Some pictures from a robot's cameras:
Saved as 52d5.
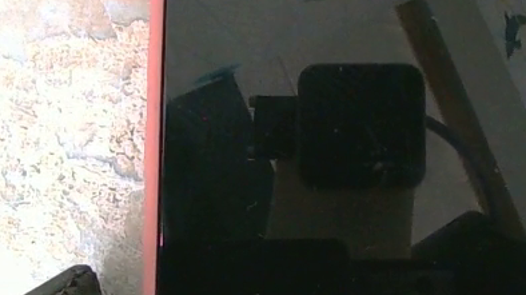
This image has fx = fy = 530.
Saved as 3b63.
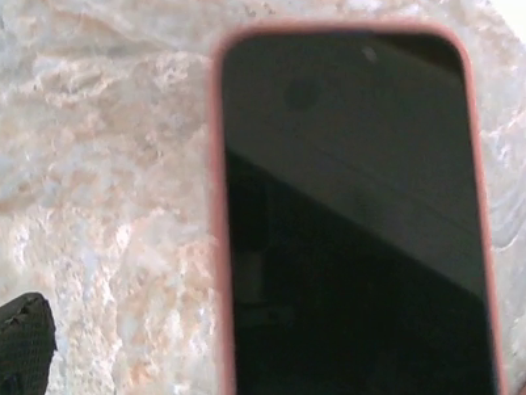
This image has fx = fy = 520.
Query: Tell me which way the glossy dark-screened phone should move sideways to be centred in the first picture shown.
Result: left
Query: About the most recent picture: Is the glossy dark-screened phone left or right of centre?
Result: right
